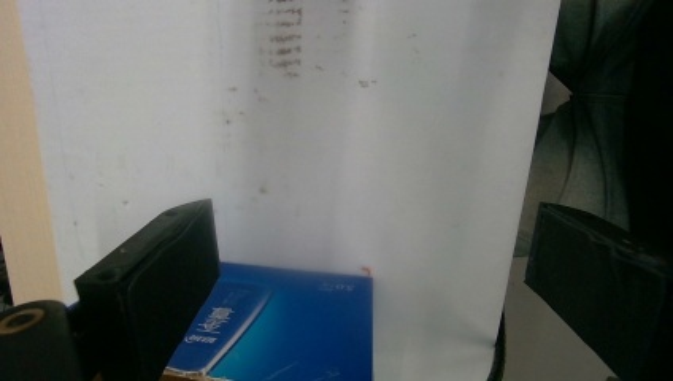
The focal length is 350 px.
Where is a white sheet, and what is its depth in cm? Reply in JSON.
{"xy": [381, 143], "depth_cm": 33.1}
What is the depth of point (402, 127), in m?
0.326
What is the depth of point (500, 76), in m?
0.309
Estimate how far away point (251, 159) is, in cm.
34.6
